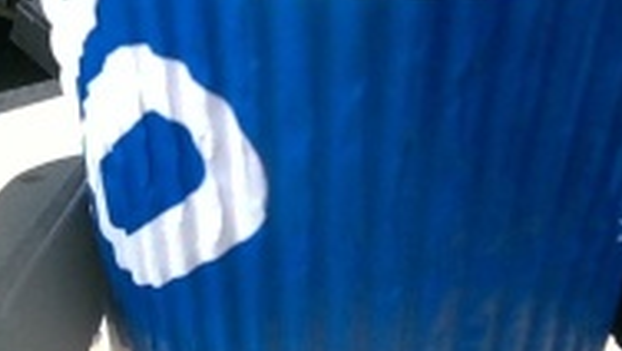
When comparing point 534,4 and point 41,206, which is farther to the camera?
point 41,206

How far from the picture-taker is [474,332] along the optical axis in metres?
0.07

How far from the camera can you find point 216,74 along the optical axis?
5.6cm

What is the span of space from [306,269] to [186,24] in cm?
2.3

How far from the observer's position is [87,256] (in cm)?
8.5

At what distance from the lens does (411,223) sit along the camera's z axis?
59 millimetres

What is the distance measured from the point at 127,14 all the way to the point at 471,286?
37 mm

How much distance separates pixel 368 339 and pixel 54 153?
0.51 metres

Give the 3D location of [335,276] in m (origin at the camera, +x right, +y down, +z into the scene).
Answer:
(0.002, 0.009, 0.062)

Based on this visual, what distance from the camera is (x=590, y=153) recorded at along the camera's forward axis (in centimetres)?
6.1

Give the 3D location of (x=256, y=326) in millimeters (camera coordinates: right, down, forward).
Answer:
(-5, 14, 67)

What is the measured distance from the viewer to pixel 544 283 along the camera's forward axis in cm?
6.7

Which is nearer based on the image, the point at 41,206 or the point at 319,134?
the point at 319,134

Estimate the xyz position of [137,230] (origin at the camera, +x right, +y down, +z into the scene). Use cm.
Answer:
(-1.7, 0.5, 6.9)

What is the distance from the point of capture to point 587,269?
69 millimetres

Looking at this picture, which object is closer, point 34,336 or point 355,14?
point 355,14

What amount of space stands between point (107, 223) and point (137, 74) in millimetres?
20

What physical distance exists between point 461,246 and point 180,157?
0.98 inches

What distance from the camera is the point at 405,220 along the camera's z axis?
2.33 inches

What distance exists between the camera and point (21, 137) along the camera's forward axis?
54.8 centimetres
